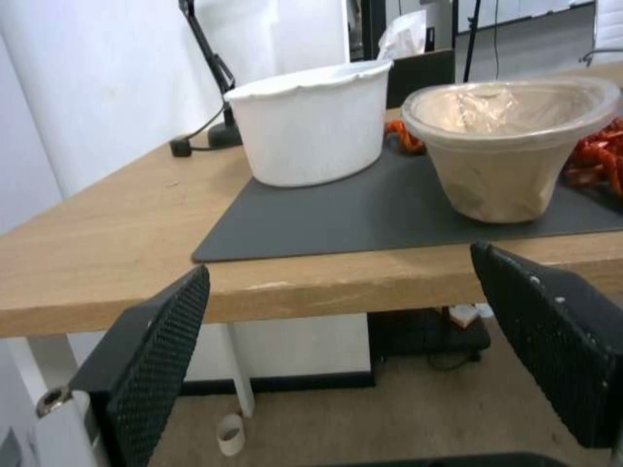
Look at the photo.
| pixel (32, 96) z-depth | 86 centimetres |
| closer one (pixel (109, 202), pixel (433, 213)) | pixel (433, 213) |
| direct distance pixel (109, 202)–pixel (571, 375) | 54 centimetres |
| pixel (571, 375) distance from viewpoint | 7 centimetres |
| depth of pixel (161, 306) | 9 centimetres |
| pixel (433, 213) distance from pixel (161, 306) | 24 centimetres |
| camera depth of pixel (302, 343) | 110 centimetres |
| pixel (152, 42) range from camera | 79 centimetres |
